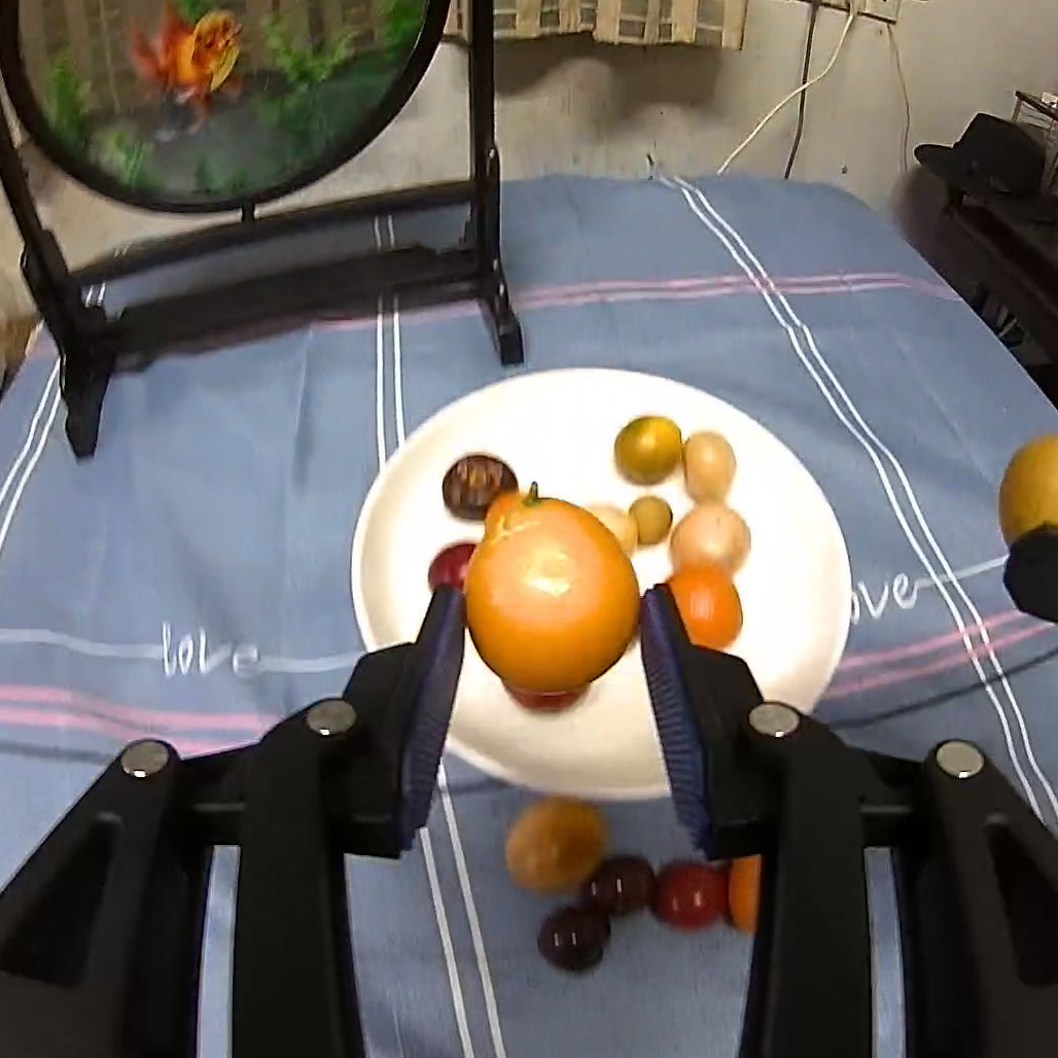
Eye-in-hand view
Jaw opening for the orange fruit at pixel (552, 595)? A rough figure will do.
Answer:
3 cm.
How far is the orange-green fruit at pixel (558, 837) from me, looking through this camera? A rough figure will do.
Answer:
21 cm.
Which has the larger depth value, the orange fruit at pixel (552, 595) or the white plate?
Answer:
The white plate.
